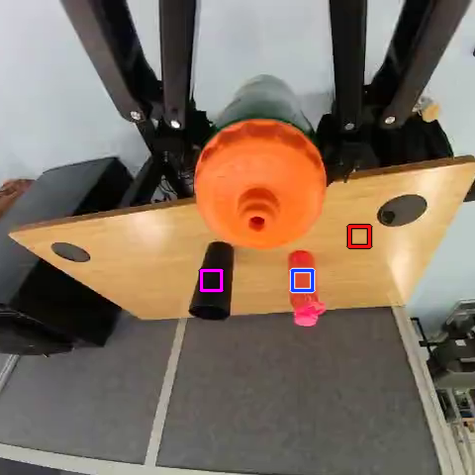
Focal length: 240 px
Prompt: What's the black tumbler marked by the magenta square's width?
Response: ~8 cm

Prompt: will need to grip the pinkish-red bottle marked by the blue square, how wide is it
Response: ~7 cm

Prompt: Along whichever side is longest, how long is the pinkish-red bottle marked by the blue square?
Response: ~18 cm

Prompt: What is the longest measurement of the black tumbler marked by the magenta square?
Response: ~18 cm

